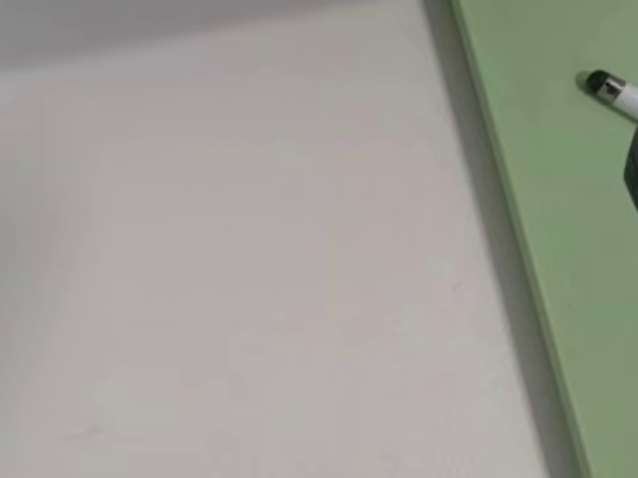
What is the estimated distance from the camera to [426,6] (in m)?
0.358

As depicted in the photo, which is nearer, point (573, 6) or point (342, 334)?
point (342, 334)

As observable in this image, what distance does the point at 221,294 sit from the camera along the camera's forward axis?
0.325 meters

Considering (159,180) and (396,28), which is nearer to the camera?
(159,180)

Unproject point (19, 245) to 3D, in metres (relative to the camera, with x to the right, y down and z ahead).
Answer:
(-0.098, 0.002, 0.320)

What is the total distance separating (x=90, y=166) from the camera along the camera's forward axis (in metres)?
0.329

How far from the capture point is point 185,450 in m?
0.312

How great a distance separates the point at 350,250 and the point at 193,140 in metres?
0.064

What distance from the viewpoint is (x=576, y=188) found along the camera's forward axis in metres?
0.347

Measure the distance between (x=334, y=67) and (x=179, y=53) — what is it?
54mm

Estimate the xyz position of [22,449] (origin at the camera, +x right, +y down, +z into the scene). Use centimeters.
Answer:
(-9.2, 6.5, 30.5)

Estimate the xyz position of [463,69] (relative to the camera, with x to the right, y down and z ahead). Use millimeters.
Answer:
(49, -59, 355)

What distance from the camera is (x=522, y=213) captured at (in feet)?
1.096

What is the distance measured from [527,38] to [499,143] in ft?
0.148

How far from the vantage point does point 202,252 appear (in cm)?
32.7

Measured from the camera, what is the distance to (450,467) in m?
0.322

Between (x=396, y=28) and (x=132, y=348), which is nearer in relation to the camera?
(x=132, y=348)

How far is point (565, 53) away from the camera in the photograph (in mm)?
358

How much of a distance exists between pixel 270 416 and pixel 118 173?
3.68 inches

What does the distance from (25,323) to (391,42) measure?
158 mm

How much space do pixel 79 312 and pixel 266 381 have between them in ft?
0.207
